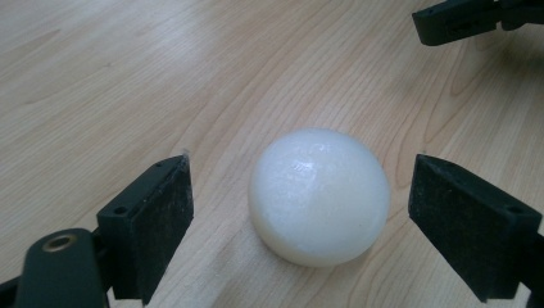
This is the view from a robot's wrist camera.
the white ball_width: 6.2 centimetres
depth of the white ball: 11.9 centimetres
